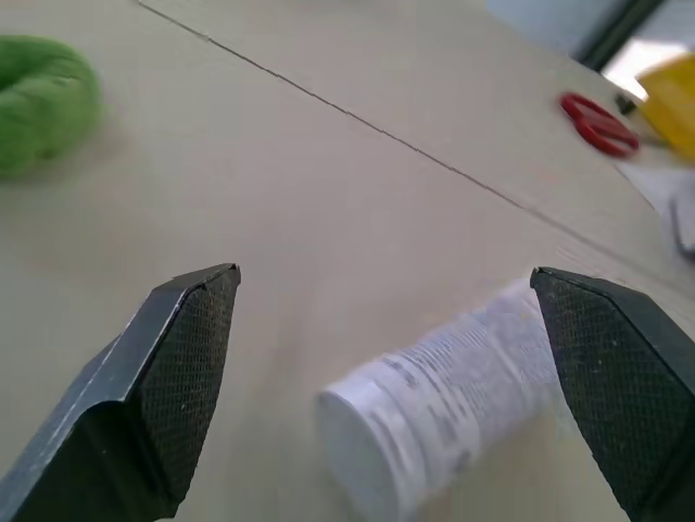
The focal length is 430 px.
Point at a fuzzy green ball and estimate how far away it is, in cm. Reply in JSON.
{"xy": [49, 86], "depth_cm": 15.3}
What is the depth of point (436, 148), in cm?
28.4
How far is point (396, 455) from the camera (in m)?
0.111
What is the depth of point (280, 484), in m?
0.120
